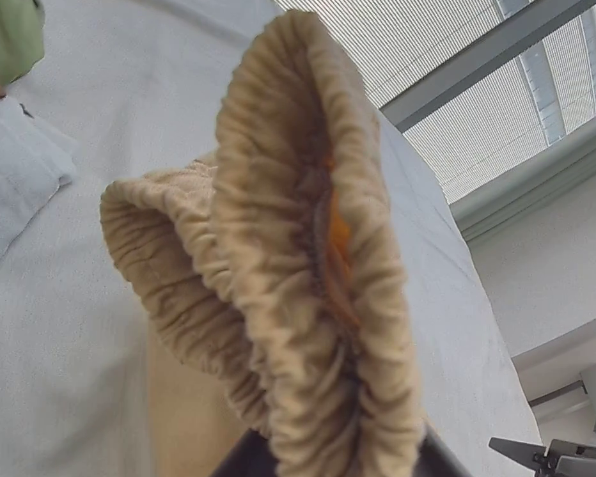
What distance separates point (591, 233) from point (98, 46) in centimetres?
227.7 cm
How far into the scene is point (94, 249), counting from the camera in centimetres?
19.9 cm
Give me the range from the camera to point (68, 296). (Unit: centimetres)
17.4 cm
